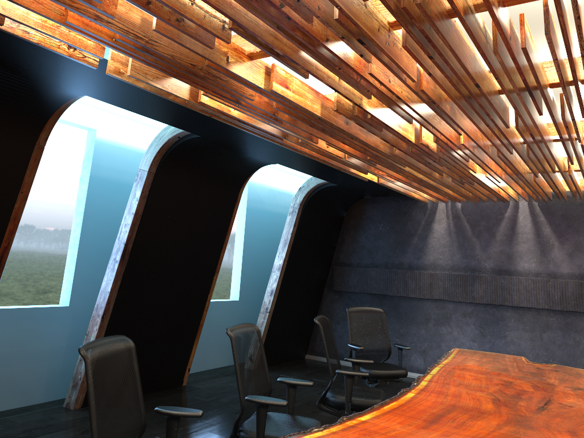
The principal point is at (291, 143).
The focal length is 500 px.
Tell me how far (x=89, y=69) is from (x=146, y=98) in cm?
67

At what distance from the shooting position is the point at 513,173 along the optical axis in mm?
6216

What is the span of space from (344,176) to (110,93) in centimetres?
403

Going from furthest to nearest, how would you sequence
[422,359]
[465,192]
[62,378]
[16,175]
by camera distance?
[422,359] → [465,192] → [62,378] → [16,175]

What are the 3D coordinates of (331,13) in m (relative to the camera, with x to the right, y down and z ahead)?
(0.20, -0.68, 2.61)

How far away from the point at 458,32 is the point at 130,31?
1900mm

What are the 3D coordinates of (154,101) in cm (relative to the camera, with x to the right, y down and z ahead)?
(-121, -38, 443)

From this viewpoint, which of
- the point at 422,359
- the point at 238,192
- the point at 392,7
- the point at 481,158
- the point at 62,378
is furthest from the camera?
the point at 422,359

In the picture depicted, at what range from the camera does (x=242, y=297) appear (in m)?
8.86

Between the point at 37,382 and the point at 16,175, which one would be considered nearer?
the point at 16,175

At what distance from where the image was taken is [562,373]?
4955mm

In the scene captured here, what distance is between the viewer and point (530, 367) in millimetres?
5200

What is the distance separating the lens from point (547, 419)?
3274 millimetres

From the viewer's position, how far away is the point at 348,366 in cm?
901

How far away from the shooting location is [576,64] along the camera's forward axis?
3.10 m

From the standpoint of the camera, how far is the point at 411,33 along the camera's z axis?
2637mm

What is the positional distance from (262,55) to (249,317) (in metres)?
6.68

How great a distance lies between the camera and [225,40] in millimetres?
2849

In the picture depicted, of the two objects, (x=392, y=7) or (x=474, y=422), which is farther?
(x=474, y=422)

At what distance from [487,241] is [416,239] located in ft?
4.00

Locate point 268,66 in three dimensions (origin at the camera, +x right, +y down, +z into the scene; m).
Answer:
(-0.17, -0.57, 3.69)

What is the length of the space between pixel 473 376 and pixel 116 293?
3852 mm
